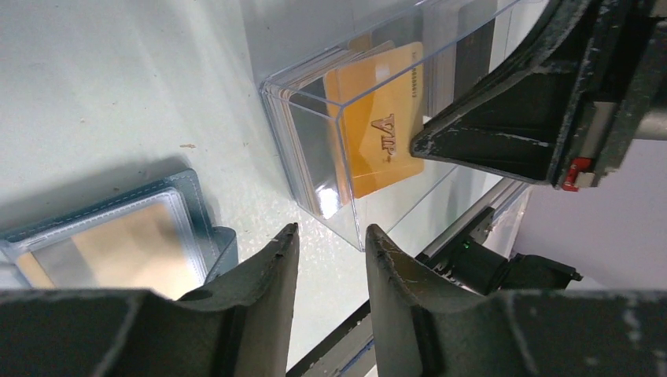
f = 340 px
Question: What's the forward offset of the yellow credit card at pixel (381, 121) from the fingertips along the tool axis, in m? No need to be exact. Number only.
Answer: 0.08

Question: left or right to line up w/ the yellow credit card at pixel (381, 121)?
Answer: right

